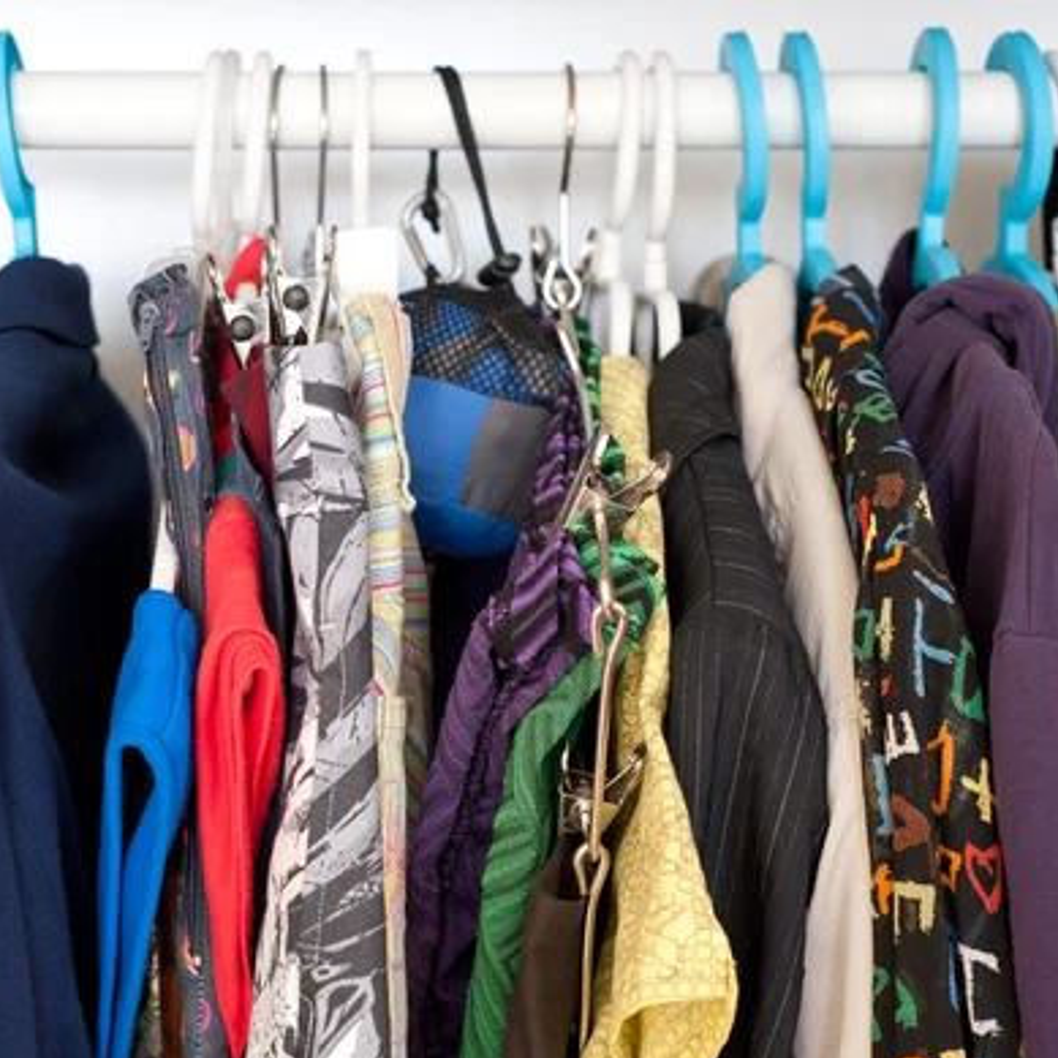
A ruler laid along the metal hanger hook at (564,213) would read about 9.1 centimeters.
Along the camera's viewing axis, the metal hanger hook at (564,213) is 100.1 centimeters out.
